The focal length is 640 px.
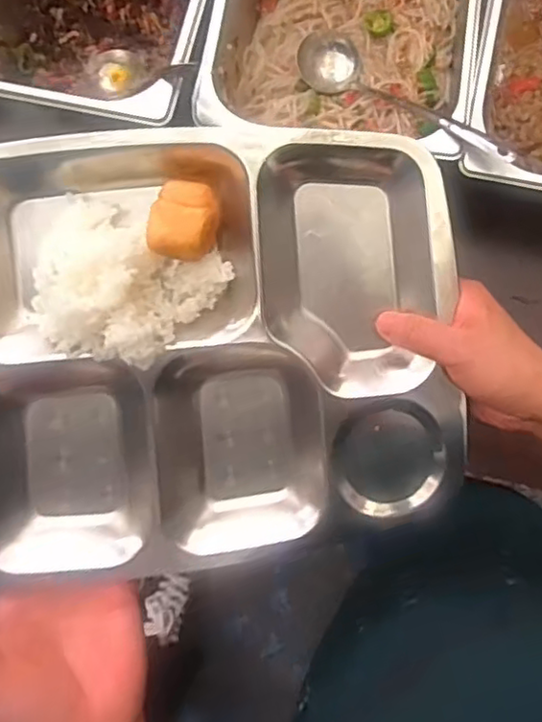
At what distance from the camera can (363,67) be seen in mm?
657

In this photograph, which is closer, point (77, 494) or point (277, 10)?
point (77, 494)

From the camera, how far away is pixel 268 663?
1405mm

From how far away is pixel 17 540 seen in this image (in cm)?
44.7

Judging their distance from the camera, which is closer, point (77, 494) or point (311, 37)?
point (77, 494)

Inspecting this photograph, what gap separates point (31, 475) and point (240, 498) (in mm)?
128

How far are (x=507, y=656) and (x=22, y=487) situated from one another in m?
0.299

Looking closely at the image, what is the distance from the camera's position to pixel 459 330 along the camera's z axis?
38.6 centimetres

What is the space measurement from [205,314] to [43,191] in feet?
0.418

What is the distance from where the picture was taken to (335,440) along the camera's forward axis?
410mm

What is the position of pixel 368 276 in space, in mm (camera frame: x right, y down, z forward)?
(67, -58, 420)

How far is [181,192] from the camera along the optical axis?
0.389m

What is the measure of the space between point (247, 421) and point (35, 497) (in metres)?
0.134

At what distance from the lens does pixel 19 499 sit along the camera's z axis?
45.1 cm

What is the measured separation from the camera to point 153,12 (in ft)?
2.384

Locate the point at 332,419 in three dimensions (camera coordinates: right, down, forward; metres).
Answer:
(0.041, 0.032, 0.407)

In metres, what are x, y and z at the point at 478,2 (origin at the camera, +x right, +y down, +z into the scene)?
(0.204, -0.356, 0.550)

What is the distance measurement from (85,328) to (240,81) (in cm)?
39.1

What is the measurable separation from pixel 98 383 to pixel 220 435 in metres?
0.083

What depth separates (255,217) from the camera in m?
0.393
